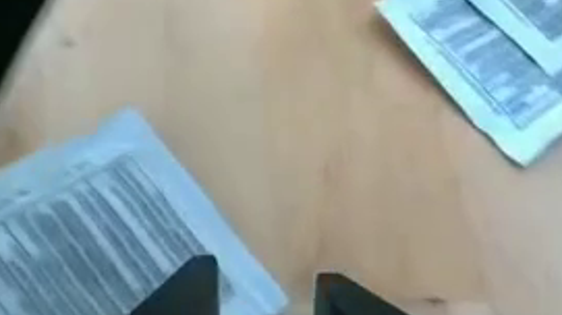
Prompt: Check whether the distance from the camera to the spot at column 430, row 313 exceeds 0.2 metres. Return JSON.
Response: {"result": false}

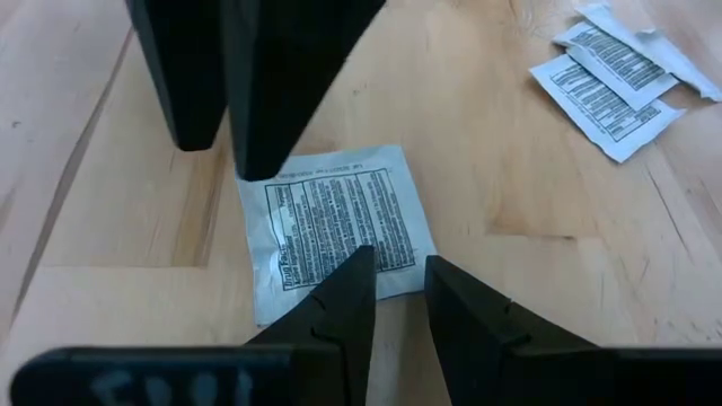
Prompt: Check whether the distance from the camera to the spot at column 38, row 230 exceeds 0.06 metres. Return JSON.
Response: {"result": true}

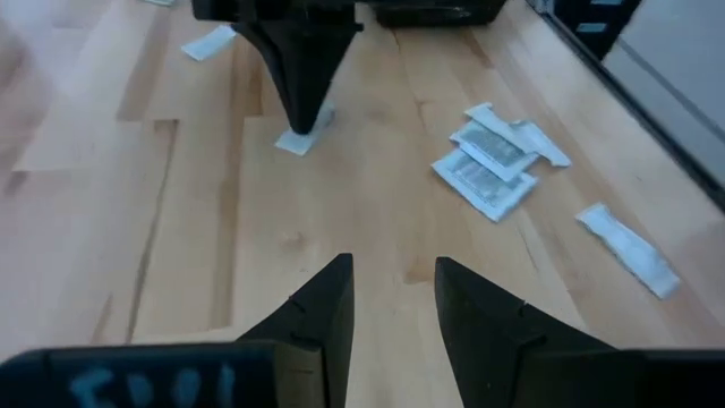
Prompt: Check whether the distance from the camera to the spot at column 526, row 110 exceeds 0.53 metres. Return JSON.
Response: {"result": false}

